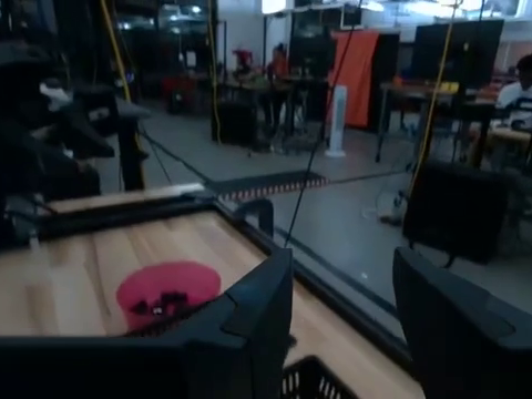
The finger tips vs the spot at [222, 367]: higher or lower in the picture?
higher
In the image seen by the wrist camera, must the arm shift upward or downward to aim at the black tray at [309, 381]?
down
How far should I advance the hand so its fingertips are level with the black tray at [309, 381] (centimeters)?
15.6 cm
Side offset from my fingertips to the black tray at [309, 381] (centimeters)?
left by 0.9 cm
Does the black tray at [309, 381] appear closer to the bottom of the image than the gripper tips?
yes
